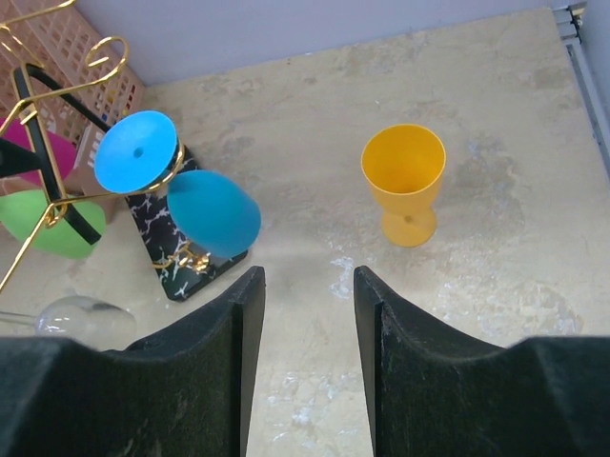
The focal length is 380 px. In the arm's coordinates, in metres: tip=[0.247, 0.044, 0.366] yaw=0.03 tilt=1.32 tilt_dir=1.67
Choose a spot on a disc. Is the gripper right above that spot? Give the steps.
Disc: at (136, 151)
Spot straight below the gripper: (387, 359)
Offset right in the picture ≈ -0.163 m
Offset up in the picture ≈ 0.138 m
Picture right, in the arm's axes = (cos(yaw), sin(yaw)) = (cos(0.03), sin(0.03)) = (1.000, 0.030)
Picture up, in the arm's axes = (-sin(yaw), cos(yaw)) = (-0.030, 1.000)
Move = offset right × picture right + offset up × picture up = -0.163 × (1.000, 0.030) + 0.138 × (-0.030, 1.000) = (-0.167, 0.133) m
New position = tip + move = (0.247, 0.044) + (-0.167, 0.133) = (0.080, 0.177) m
Length of the move = √((-0.167)² + 0.133²) = 0.213 m
Lined up (within 0.02 m)? 0.213 ≥ 0.02, so no
